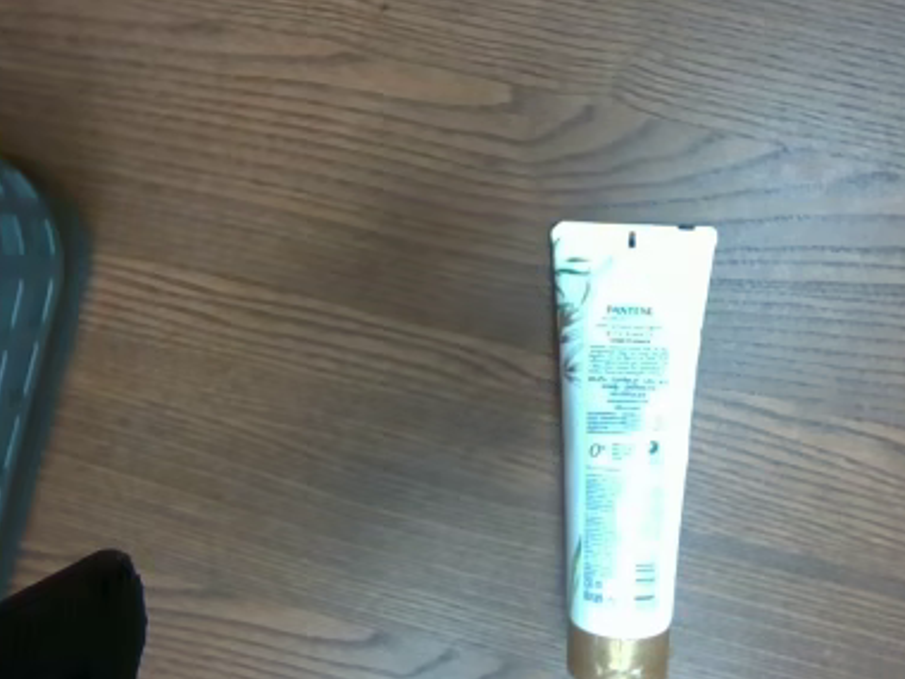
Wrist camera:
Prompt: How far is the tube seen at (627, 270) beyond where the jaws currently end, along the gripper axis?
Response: Roughly 10.6 inches

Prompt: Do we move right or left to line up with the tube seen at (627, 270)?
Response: Right

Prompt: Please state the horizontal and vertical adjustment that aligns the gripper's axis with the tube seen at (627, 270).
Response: Right by 1.6 inches; down by 2.6 inches

